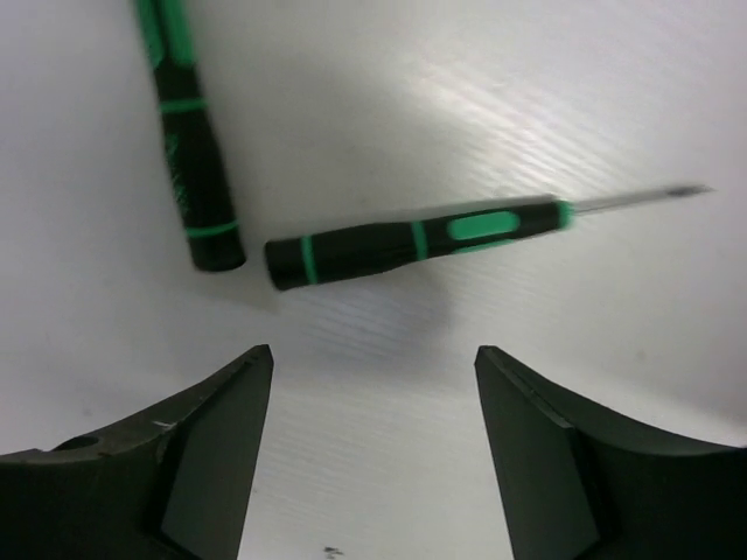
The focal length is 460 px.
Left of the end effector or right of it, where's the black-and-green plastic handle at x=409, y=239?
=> right
